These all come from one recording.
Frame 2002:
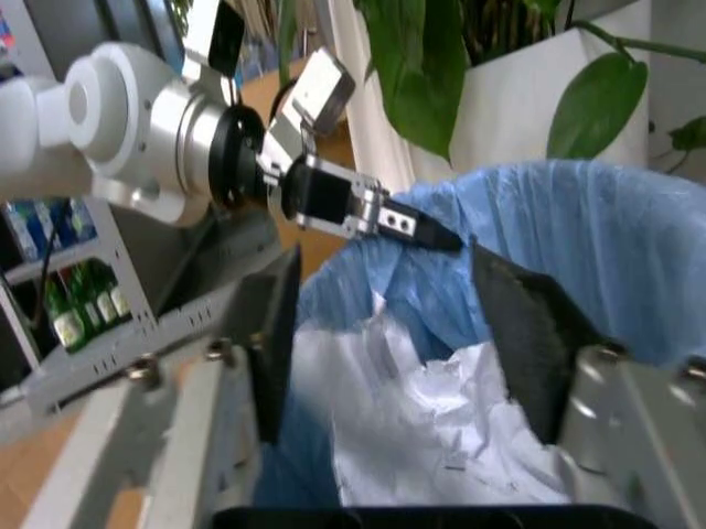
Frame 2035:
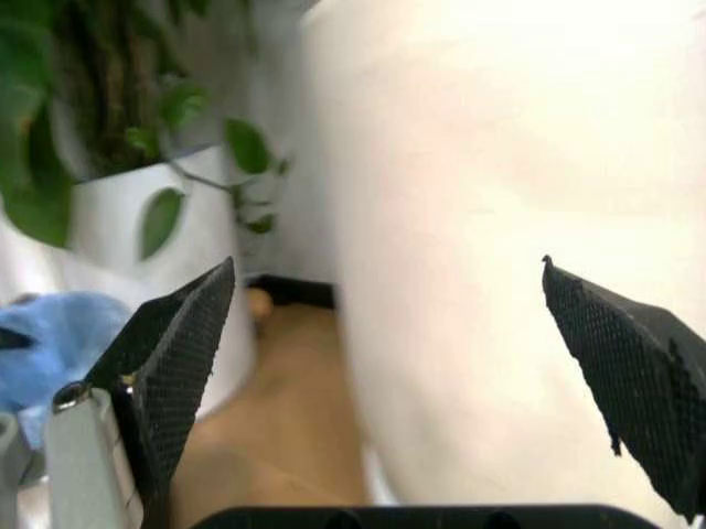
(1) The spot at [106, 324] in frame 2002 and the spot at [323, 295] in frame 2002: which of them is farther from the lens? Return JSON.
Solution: {"estimate": "spot at [106, 324] in frame 2002"}
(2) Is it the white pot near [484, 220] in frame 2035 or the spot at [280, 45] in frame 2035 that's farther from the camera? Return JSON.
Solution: {"estimate": "spot at [280, 45] in frame 2035"}
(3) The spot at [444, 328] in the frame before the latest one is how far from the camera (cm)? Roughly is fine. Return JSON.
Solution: {"estimate_cm": 28}
